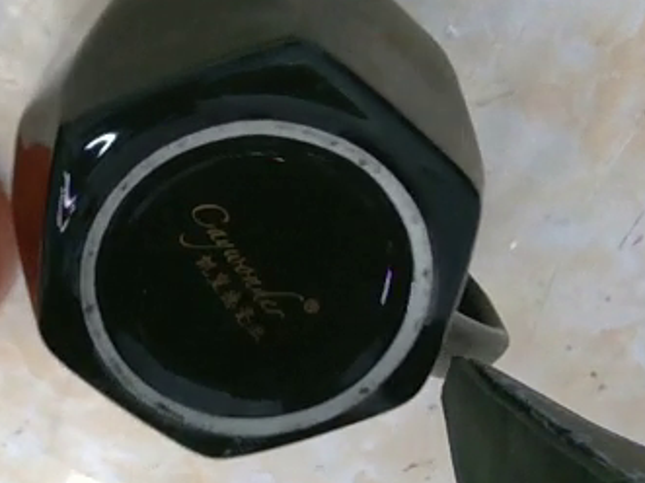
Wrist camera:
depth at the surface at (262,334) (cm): 11.7
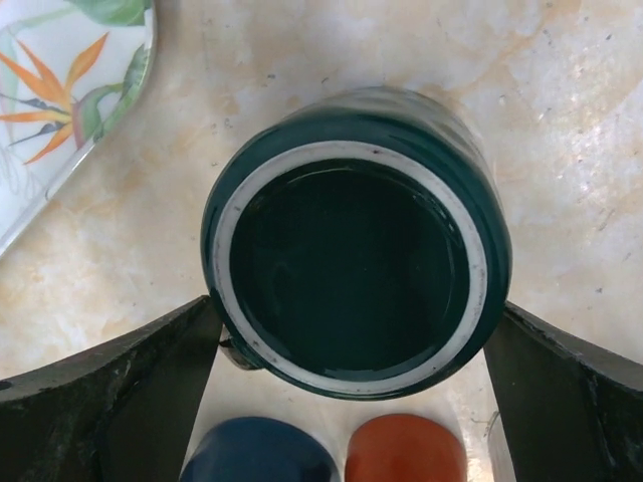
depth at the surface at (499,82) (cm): 15.9
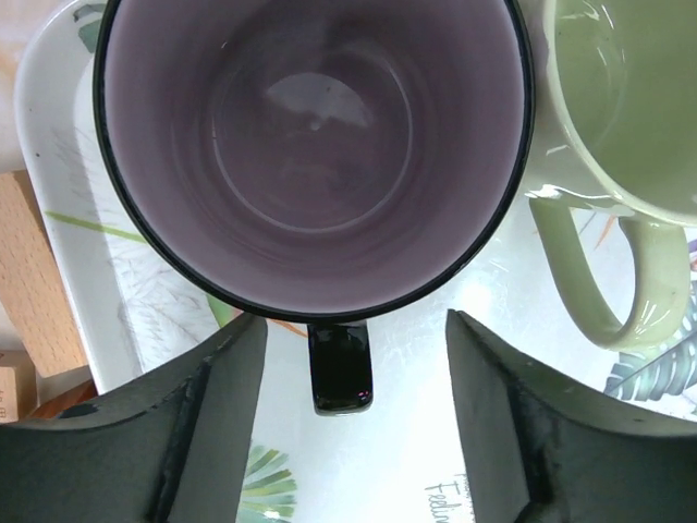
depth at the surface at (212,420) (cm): 9.3
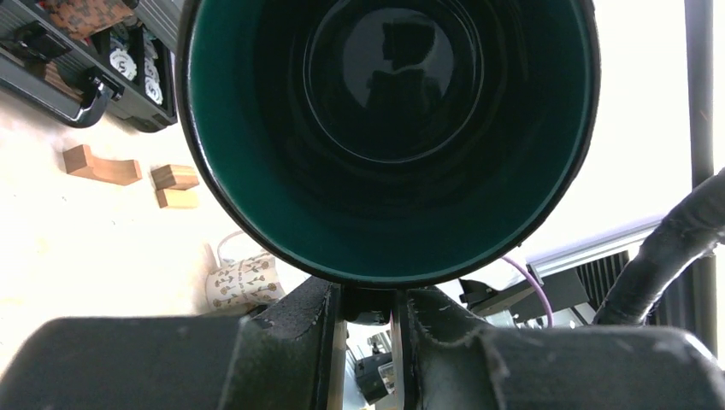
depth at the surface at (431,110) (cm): 13.1
